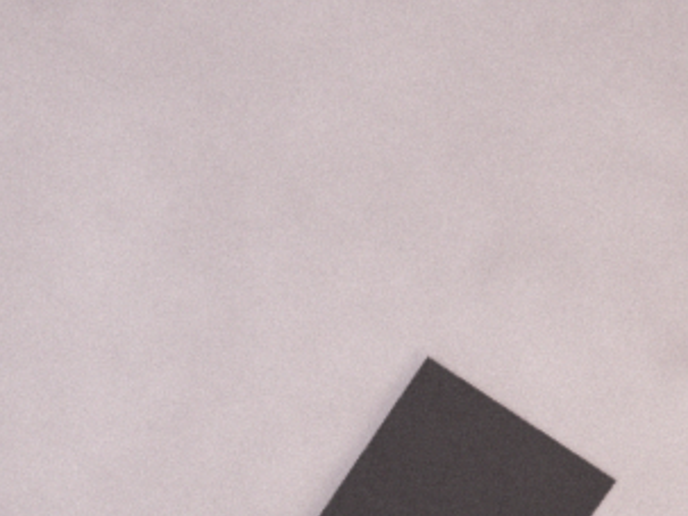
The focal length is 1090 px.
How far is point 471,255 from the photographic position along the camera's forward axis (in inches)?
16.01

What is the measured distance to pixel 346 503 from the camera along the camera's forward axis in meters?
0.406

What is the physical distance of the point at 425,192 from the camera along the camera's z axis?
0.405 metres

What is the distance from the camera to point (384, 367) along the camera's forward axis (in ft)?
1.339

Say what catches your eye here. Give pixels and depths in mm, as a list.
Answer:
- tile (459,508): 407 mm

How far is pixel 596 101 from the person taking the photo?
40.5 cm

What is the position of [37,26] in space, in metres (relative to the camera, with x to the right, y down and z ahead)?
(-0.114, -0.086, 0.399)

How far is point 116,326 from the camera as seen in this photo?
0.406 m

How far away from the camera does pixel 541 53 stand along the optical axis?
403 mm

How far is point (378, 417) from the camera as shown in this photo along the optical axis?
1.342ft
